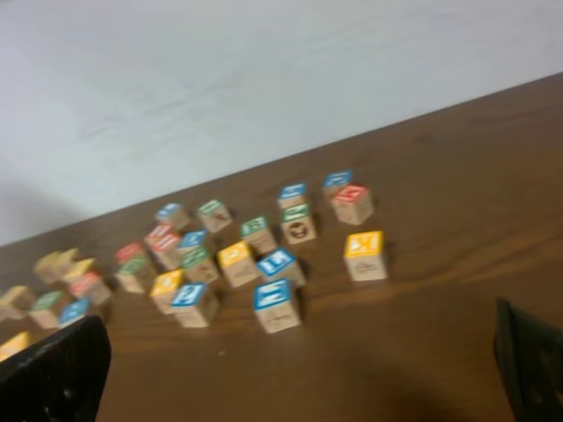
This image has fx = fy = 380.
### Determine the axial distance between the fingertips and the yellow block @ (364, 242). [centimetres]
About 21.8 cm.

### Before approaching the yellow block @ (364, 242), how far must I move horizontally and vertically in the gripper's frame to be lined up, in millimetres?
Right: 59 mm, then down: 92 mm.

